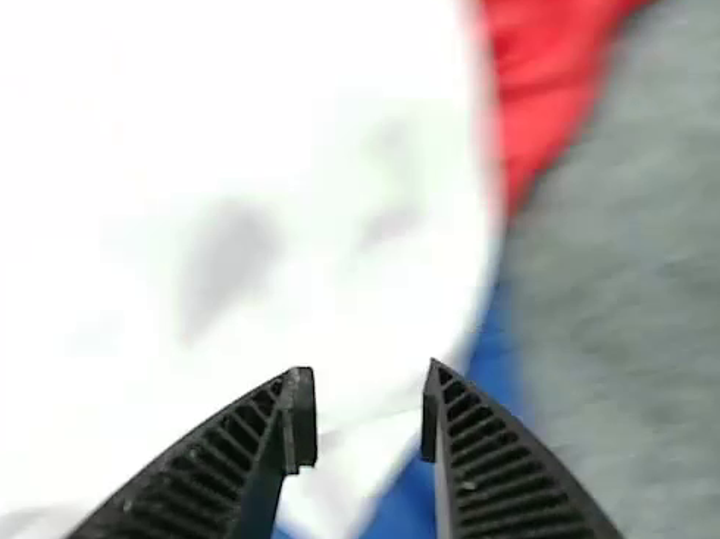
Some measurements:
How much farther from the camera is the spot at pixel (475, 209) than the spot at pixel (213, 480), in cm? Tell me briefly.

Approximately 10.1 centimetres.

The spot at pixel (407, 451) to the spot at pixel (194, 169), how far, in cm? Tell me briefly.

They're about 10.9 centimetres apart.

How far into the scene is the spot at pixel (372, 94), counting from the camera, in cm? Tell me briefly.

19.6 centimetres from the camera.

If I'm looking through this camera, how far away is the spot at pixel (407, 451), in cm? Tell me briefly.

Maybe 20.9 centimetres.

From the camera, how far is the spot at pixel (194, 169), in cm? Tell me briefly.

20.2 centimetres from the camera.

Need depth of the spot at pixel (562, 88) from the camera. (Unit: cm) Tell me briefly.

Depth: 19.5 centimetres.

